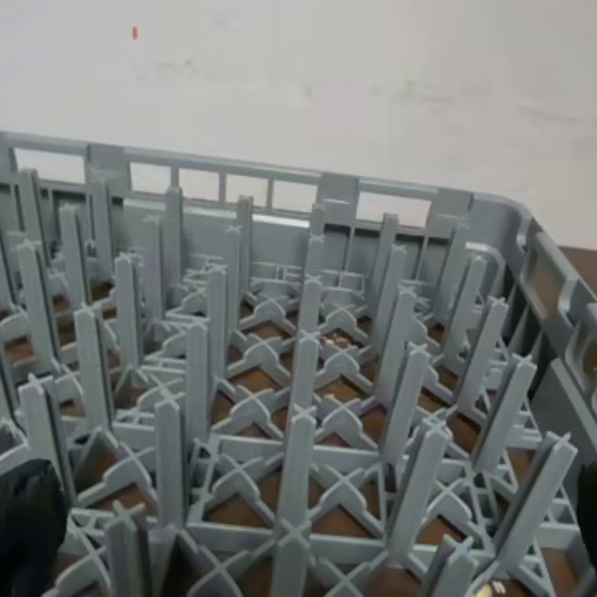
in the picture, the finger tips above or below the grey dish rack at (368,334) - Below.
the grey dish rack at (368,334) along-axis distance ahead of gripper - 290 millimetres.
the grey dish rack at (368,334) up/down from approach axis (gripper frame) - Down 135 millimetres.
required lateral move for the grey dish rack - Right.
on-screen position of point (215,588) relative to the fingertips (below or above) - Below.
